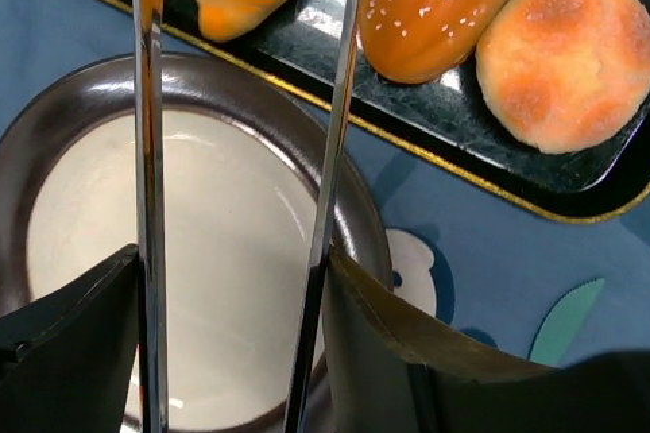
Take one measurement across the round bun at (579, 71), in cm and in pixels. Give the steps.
Physical span ≈ 6.5 cm
Endpoints: (510, 2), (629, 121)
Apparent span = √((629 − 510)² + (121 − 2)²) = 168 px
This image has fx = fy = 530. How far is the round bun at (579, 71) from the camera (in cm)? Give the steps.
Depth = focal length × physical span ÷ apparent span = 530 × 6.5 ÷ 168 = 20.5 cm
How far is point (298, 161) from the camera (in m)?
0.244
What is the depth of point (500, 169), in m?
0.241
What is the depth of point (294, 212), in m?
0.256
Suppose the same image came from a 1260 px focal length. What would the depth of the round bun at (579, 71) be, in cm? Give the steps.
Depth = focal length × physical span ÷ apparent span = 1260 × 6.5 ÷ 168 = 48.8 cm
